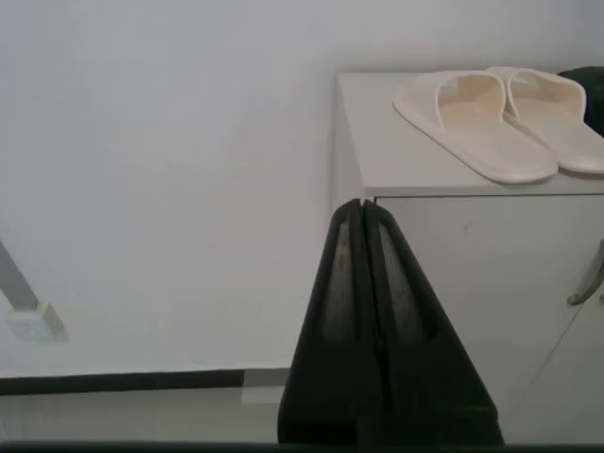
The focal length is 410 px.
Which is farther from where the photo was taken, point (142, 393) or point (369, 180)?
point (142, 393)

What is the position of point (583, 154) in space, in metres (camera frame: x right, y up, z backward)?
(0.274, 0.071, -0.381)

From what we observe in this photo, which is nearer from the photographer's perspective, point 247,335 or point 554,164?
point 554,164

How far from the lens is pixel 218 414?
1.046 metres

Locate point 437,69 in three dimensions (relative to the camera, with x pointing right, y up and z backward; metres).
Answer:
(0.211, 0.245, -0.631)

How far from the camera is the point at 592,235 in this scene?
41.4 centimetres

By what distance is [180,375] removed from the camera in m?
1.051

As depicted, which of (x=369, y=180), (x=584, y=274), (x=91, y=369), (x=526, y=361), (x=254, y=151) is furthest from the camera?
(x=91, y=369)

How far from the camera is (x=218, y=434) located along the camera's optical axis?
96.2cm

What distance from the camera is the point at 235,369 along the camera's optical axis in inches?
42.06

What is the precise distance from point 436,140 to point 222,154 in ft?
1.264

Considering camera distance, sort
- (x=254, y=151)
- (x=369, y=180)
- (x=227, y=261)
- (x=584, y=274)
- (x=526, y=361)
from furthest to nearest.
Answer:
1. (x=227, y=261)
2. (x=254, y=151)
3. (x=526, y=361)
4. (x=584, y=274)
5. (x=369, y=180)

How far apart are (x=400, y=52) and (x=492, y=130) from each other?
0.258 m

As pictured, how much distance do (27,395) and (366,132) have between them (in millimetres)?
1125

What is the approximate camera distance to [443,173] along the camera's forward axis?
37.6 cm

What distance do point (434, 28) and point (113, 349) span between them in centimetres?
95.5

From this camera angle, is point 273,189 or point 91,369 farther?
point 91,369

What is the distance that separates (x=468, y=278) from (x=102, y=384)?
984mm

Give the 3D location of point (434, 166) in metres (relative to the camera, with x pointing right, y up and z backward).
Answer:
(0.127, 0.057, -0.387)

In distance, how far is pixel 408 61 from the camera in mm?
621

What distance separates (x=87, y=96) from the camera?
2.062 feet

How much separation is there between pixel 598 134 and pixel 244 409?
970mm

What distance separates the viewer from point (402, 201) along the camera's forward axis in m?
0.368
